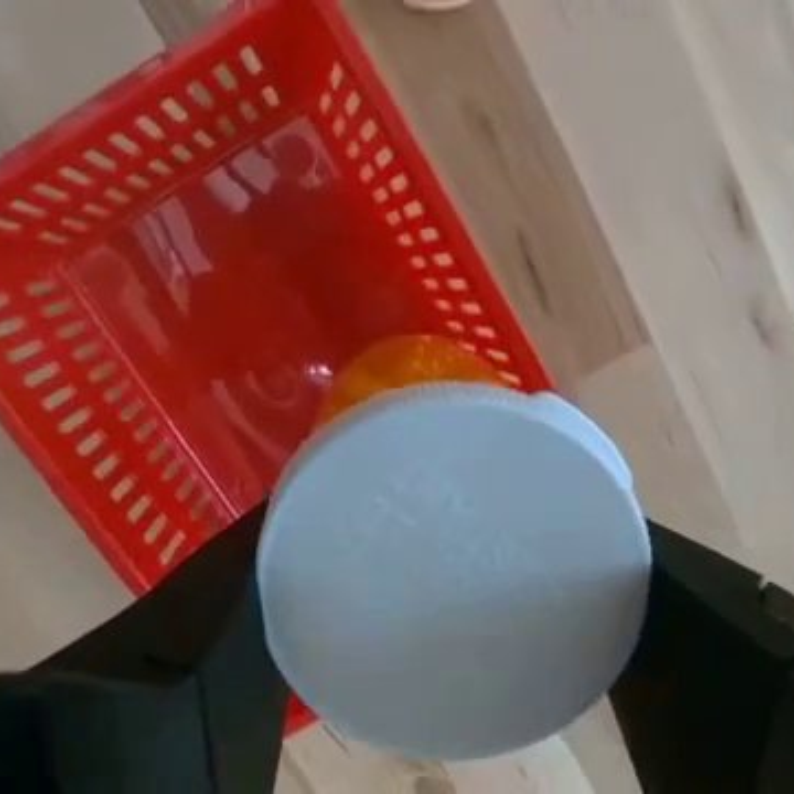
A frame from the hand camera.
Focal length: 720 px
To touch the basket seen at <151, 276>, the robot must shift its gripper eight centimetres left, two centimetres up and eleven centimetres forward.
The distance between the camera and the white cap seen at <453, 565> comes out to eight centimetres.
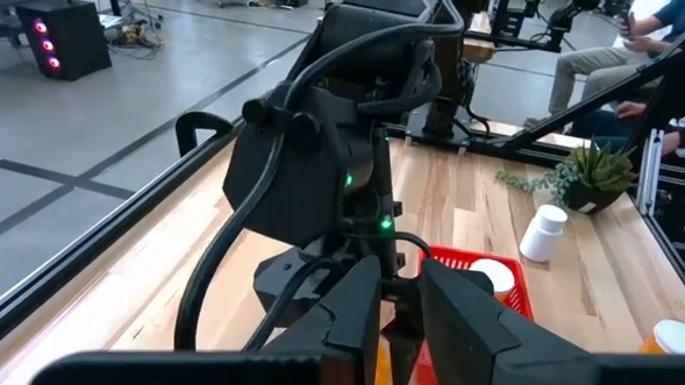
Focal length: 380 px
To touch the white cap seen at <682, 341>, the robot must shift its gripper twenty-eight centimetres right, seventeen centimetres down and nineteen centimetres forward.
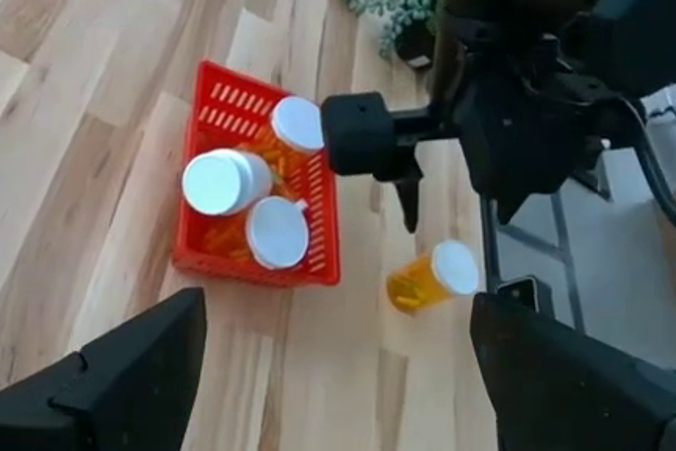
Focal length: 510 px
To touch the white cap seen at <294, 110>, the robot must shift its gripper two centimetres left, one centimetre up and twenty-eight centimetres forward.
